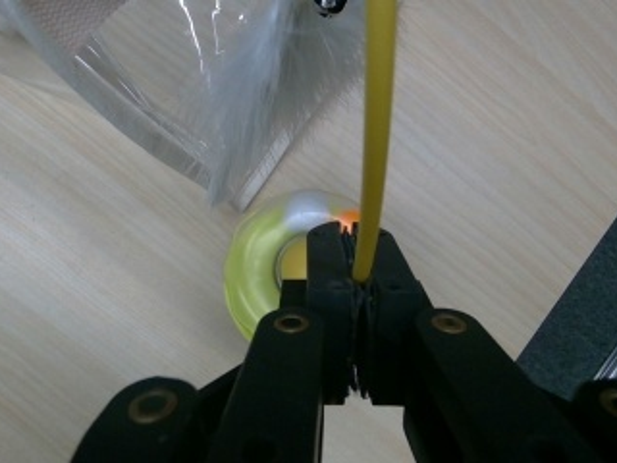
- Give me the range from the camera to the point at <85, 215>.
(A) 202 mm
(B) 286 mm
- (B) 286 mm
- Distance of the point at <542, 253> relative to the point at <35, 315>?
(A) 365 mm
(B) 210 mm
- (A) 365 mm
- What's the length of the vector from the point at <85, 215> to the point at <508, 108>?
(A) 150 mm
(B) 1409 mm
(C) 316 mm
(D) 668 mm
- (C) 316 mm
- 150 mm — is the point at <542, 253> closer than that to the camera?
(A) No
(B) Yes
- (A) No
